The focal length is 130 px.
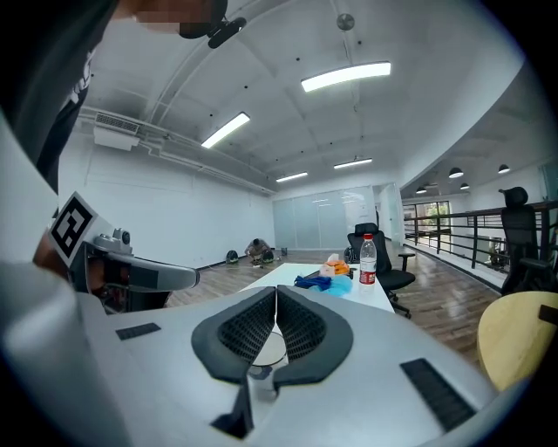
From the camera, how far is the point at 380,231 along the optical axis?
153.2 centimetres

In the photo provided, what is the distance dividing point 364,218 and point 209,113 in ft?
18.921

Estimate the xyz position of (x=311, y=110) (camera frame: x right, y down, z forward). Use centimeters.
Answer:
(84.1, -268.1, 257.5)

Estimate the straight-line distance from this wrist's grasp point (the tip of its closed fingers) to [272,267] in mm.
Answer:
3697

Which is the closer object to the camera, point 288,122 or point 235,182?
point 288,122

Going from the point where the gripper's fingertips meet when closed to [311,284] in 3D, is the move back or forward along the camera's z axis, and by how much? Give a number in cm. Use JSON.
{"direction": "forward", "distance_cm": 40.6}

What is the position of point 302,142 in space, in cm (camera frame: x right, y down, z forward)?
(85.2, -257.0, 389.4)

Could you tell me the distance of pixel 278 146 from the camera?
4.052m

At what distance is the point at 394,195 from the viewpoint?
150.04 inches

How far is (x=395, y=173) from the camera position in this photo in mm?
3745

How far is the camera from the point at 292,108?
2536 mm

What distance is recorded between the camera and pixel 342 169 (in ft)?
16.060

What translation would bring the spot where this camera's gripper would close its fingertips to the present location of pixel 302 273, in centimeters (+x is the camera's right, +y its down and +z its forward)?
(15.8, 26.2, 64.4)

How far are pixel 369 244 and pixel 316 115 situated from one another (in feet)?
11.994

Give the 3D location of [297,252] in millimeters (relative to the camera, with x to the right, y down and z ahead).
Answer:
(857, 1300, 5301)

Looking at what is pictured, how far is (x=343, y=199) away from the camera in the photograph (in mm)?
4838

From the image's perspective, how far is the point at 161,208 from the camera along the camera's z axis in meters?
2.650

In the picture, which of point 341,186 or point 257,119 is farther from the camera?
point 341,186

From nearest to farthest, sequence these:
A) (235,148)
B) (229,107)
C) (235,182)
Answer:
(229,107) < (235,148) < (235,182)

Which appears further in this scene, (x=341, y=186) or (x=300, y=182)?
(x=300, y=182)

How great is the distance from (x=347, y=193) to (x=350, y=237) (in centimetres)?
382.7

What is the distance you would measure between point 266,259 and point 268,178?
3696mm

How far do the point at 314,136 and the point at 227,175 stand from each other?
3017 mm

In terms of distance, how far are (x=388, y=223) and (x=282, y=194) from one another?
476.5cm

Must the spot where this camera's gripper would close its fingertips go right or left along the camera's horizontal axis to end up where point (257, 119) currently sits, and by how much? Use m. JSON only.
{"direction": "left", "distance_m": 0.479}

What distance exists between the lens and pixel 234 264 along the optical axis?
412.5 centimetres

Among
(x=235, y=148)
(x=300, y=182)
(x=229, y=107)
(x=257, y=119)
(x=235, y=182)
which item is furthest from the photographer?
(x=300, y=182)
